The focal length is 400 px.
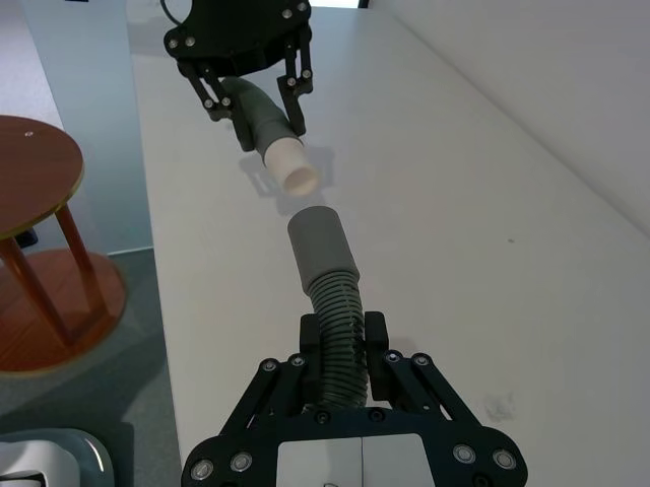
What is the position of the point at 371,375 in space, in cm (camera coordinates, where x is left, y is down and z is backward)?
(-1.7, 5.0, -14.9)

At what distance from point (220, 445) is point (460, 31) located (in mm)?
671

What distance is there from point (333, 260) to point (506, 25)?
1.746 ft

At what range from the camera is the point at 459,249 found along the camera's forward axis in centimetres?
39.7

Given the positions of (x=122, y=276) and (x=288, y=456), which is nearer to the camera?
(x=288, y=456)

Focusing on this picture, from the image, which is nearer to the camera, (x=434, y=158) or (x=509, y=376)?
(x=509, y=376)

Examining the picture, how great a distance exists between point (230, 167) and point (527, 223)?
328 millimetres

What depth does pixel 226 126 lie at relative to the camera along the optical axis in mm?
487

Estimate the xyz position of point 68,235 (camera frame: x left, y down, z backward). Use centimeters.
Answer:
(65.6, -1.9, -100.5)

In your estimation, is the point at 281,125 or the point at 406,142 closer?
the point at 281,125

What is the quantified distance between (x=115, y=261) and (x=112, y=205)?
0.583ft

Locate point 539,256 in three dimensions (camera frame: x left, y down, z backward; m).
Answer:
(-0.215, 0.013, -0.402)

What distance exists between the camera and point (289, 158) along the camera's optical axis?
20.9 cm

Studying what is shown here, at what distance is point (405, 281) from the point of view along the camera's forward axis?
0.365 m

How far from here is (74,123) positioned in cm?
96.4

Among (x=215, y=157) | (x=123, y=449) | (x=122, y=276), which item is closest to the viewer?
(x=215, y=157)

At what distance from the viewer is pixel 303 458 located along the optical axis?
0.343 ft

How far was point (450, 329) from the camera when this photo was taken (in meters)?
0.338

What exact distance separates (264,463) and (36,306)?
3.185 ft

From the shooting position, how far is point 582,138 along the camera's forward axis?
49.0cm

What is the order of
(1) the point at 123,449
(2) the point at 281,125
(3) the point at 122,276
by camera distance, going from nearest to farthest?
(2) the point at 281,125
(1) the point at 123,449
(3) the point at 122,276

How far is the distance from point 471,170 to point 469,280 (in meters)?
0.160

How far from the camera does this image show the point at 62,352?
933 mm
